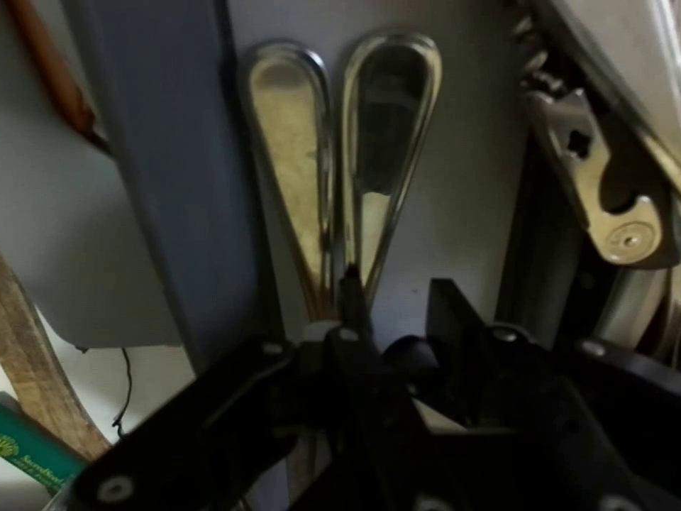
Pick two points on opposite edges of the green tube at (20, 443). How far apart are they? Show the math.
Physical size ≈ 2.1 cm
Edge pixels: (8, 461), (34, 424)
Size in pixels = √((34 - 8)² + (461 - 424)²) = 45 px
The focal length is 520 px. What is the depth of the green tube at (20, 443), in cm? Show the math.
Distance from the camera = focal length × physical size / size in pixels = 520 × 2.1 / 45 = 24.3 cm
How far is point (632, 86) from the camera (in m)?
0.118
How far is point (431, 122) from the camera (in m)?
0.150
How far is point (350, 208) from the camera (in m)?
0.156
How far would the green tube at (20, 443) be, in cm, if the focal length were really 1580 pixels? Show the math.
Distance from the camera = focal length × physical size / size in pixels = 1580 × 2.1 / 45 = 73.7 cm
